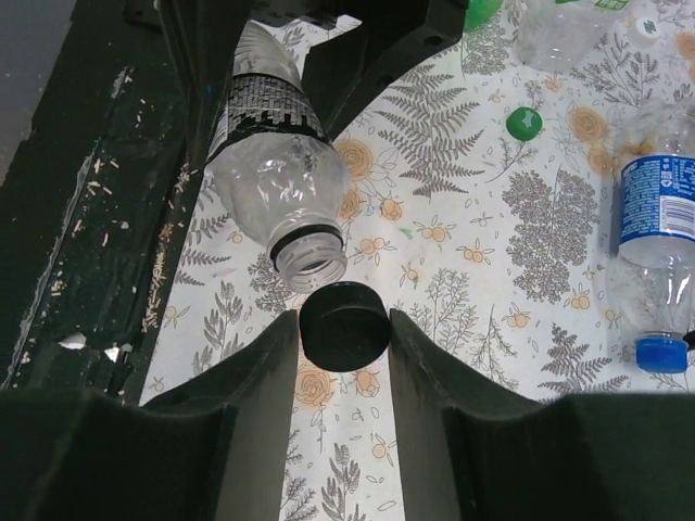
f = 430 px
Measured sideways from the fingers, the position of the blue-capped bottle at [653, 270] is 242 millimetres right.
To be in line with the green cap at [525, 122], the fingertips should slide 160 millimetres right.
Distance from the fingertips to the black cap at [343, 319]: 6 millimetres.
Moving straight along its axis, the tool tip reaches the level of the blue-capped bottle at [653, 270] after 131 millimetres.
